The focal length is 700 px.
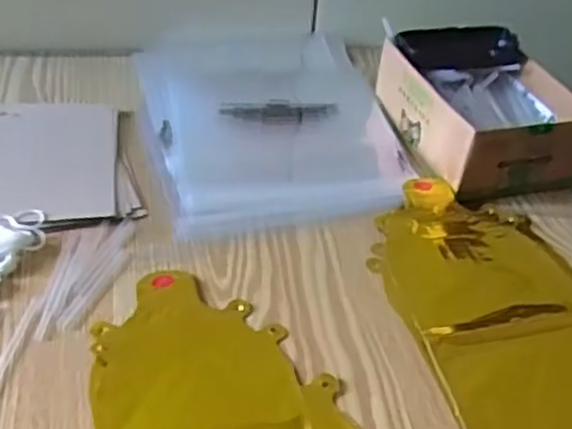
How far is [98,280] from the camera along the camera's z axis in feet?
1.622

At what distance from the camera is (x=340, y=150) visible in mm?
647

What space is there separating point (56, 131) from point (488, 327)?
1.355ft

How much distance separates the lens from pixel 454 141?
0.578 meters

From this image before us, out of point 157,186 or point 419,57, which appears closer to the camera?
point 157,186

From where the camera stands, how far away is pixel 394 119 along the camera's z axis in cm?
68.5

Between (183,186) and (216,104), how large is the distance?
129 mm

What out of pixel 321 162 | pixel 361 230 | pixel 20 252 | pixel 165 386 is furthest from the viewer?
pixel 321 162

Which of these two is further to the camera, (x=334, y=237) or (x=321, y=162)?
(x=321, y=162)

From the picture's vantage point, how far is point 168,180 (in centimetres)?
59.3

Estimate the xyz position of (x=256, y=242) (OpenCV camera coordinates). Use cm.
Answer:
(-2.3, 2.2, 54.4)

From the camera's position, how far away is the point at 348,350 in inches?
18.18

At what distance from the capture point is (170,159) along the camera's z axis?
61.6 centimetres

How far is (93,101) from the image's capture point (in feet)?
2.292

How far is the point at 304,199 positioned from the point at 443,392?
0.214m

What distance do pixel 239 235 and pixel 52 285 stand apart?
5.71 inches

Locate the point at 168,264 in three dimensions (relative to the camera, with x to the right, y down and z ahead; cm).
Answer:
(-8.6, 3.7, 51.2)

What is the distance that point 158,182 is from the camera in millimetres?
588

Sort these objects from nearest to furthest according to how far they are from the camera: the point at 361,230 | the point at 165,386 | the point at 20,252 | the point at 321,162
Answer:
the point at 165,386 < the point at 20,252 < the point at 361,230 < the point at 321,162

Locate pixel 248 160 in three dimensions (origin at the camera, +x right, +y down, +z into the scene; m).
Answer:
(-0.034, -0.049, 0.627)

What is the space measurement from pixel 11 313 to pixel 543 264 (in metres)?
0.389

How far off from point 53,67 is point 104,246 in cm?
30.7

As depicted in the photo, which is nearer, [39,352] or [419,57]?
[39,352]
